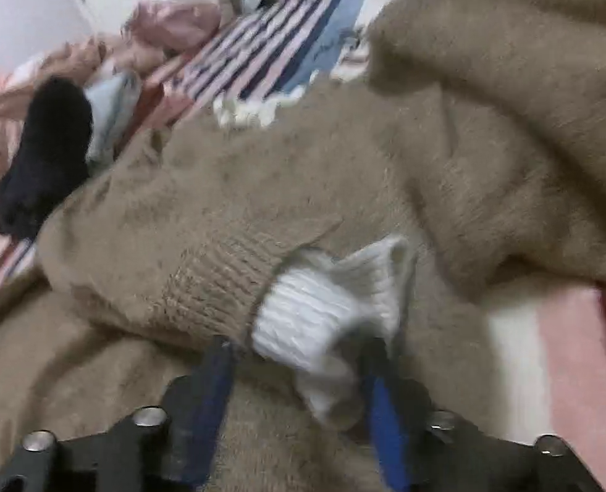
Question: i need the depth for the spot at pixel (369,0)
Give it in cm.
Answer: 71.7

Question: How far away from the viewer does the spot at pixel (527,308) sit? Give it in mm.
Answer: 147

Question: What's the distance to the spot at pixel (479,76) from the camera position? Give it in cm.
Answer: 14.6

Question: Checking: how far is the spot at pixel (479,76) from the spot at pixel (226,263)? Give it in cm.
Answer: 13.6

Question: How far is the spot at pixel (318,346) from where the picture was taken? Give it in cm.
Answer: 10.8

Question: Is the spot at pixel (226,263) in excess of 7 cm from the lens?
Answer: yes

